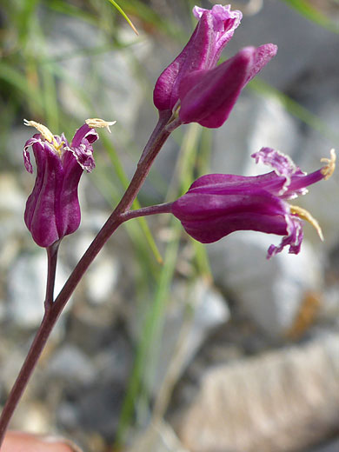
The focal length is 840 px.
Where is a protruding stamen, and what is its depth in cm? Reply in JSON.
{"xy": [45, 135], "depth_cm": 7.1}
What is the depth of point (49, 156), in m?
0.070
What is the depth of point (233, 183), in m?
0.067
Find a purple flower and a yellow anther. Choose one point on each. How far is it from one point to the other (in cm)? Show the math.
Purple flower: pixel (250, 202), depth ≈ 6.5 cm
Yellow anther: pixel (307, 218), depth ≈ 6.8 cm
Difference across the image ≈ 0.5 cm
Depth difference = 6.8 − 6.5 = 0.3 cm
Straight-line distance = √(difference across the image² + depth difference²) = √(0.5² + 0.3²) = 0.6 cm
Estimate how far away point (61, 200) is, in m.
0.070
